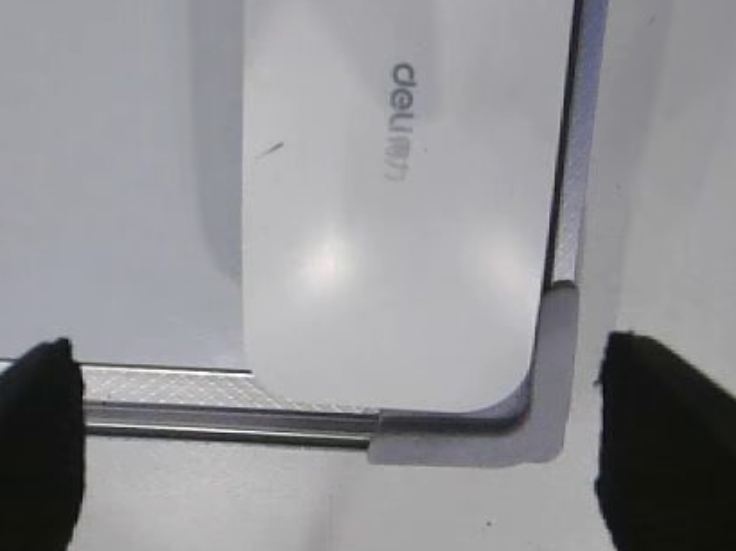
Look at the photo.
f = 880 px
distance from camera to the eraser seen at 395,115 (mm): 187
depth to the spot at 641,494 (mm): 108
measured distance the eraser seen at 395,115 to the spot at 641,494 (mm): 102
the spot at 307,462 or the spot at 462,187 farther away: spot at 307,462
3D distance between the spot at 523,415 and the spot at 307,462 (mm): 61
